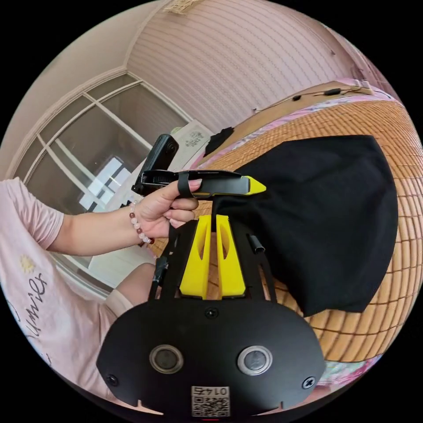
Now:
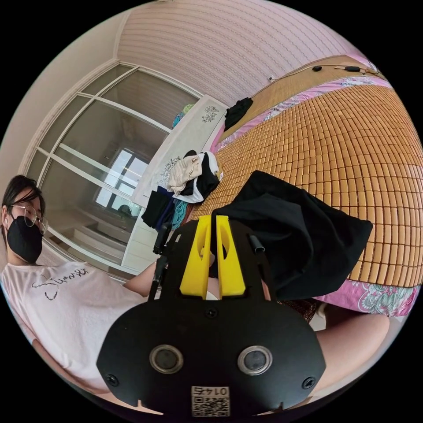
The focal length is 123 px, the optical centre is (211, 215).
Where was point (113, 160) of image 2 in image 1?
[101, 167]
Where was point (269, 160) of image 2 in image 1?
hidden
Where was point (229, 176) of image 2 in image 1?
hidden
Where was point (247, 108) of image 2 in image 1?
[228, 136]
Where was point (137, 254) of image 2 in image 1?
[106, 262]
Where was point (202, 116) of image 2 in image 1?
[186, 140]
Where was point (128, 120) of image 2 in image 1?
[119, 133]
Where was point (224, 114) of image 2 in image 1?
[208, 140]
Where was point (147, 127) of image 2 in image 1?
[135, 143]
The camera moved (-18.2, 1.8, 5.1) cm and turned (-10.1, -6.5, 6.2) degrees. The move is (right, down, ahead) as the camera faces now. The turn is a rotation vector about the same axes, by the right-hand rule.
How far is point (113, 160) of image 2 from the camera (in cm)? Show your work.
Match in image 1: (101, 167)
Lens distortion: too large to triangulate
Estimated depth ≈ 107.5 cm
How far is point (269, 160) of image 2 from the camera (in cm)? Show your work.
Match in image 1: hidden, so can't triangulate
Estimated depth ≈ 47.2 cm
